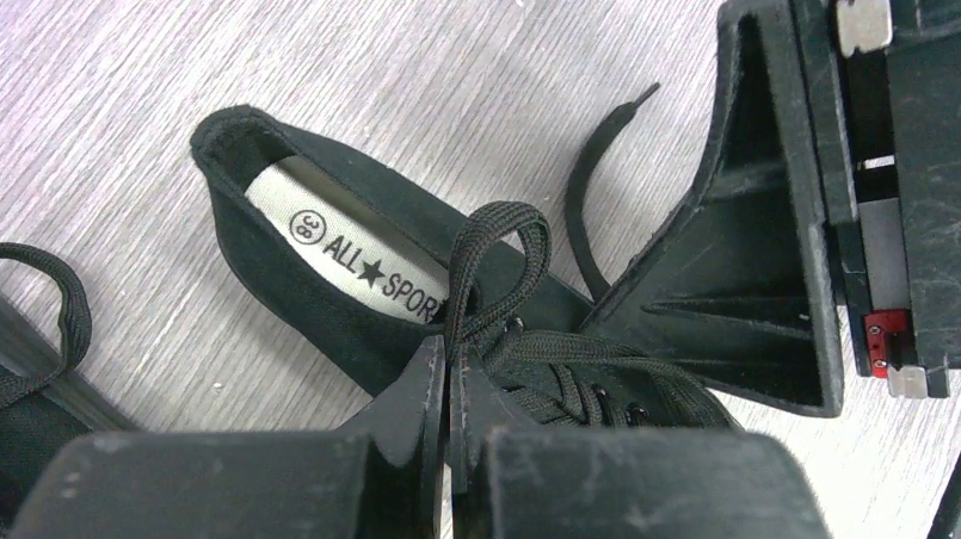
the shoe near (24,404) left/right from fingers	128 millimetres to the left
